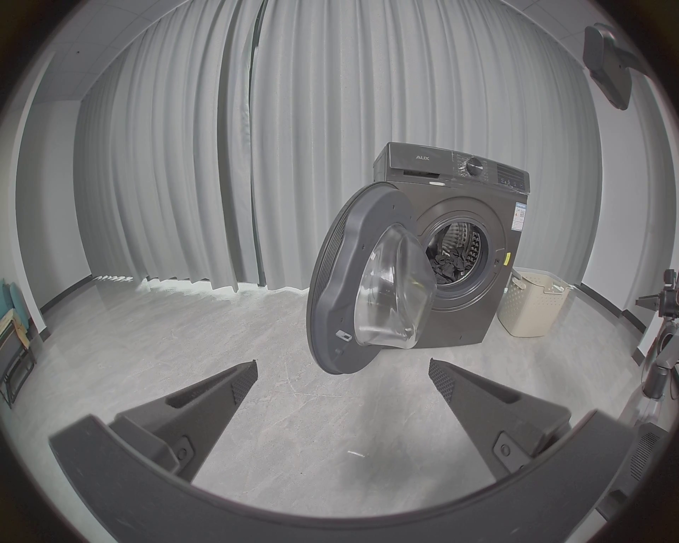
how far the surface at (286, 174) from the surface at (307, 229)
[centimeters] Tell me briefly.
It comes to 37.4 centimeters.
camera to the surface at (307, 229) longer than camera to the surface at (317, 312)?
Yes.
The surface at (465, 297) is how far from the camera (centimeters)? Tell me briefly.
Close to 66.8 centimeters.
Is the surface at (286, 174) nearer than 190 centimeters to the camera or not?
Yes.
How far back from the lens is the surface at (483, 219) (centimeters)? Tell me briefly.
It's roughly 54.3 centimeters from the lens.
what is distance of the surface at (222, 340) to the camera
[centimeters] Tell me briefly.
I'd say 83.8 centimeters.
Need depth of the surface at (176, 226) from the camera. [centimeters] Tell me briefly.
Around 107.3 centimeters.
